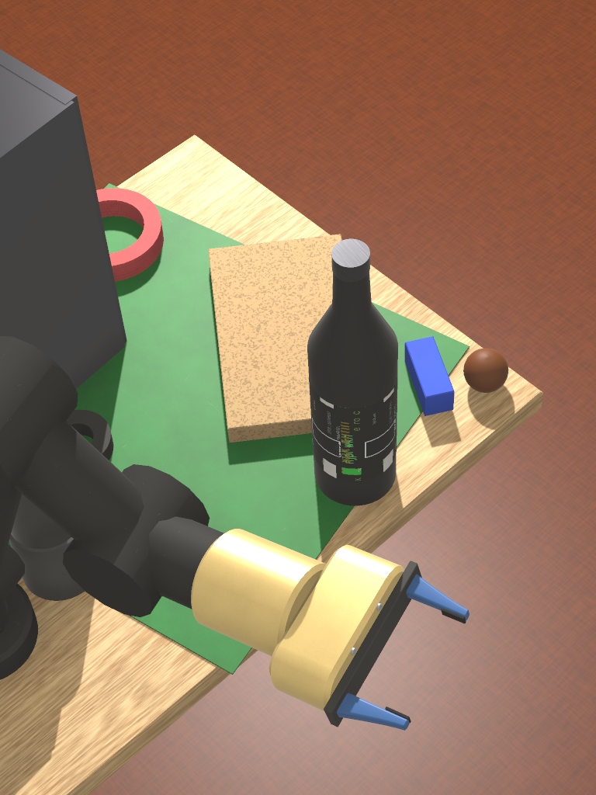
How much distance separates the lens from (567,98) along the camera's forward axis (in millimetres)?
3005

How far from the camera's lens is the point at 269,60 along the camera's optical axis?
310.7 centimetres

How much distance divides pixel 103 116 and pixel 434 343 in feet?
5.548

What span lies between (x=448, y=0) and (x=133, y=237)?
1758mm

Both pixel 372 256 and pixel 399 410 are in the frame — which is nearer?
pixel 399 410

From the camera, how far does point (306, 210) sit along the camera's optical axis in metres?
2.853

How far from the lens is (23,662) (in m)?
1.335

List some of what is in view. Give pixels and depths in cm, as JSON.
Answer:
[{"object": "bottle", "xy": [353, 387], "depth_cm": 127.9}, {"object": "box", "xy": [269, 331], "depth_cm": 152.0}]

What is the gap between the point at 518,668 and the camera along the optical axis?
2279 millimetres

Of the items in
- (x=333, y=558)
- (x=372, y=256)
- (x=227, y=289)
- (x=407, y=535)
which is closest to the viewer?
(x=333, y=558)

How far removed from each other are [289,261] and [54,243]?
29.2cm

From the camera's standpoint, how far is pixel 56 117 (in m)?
1.280

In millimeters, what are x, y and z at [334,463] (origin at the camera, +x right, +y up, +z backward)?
(33, -59, -1375)

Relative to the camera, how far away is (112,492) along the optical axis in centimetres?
103.3

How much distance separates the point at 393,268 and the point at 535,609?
718 mm

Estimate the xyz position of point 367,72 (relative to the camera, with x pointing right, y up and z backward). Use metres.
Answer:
(0.138, 0.643, -3.073)

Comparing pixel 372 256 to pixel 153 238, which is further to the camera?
pixel 372 256

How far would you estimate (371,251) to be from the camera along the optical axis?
2.785 m
